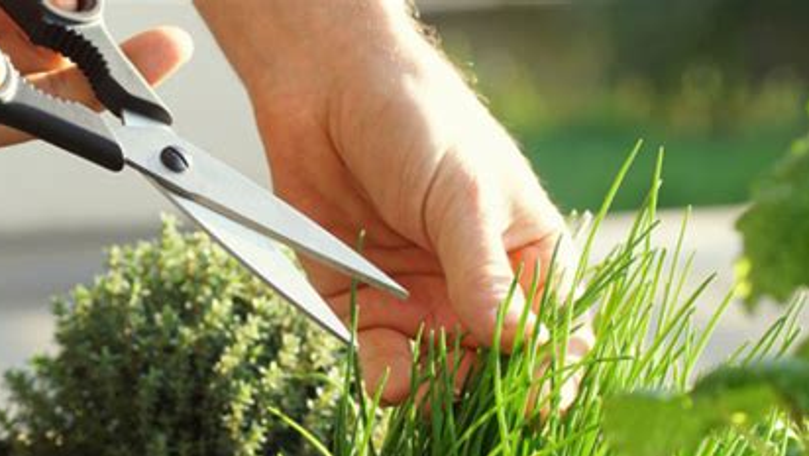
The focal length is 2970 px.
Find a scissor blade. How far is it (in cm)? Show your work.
Location: (240, 199)
Endpoints: (116, 128), (405, 293)
Span in pixels = √((405 - 116)² + (293 - 128)²) = 333 px
Real span ≈ 11.3 cm
Distance from the camera = focal length · real span / span in pixels = 2970 · 11.3 / 333 = 100.8 cm
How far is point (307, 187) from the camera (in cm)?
114.1
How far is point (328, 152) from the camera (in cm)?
112.5
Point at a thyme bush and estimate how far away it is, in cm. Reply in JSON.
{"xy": [171, 403], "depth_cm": 120.9}
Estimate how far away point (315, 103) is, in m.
1.116
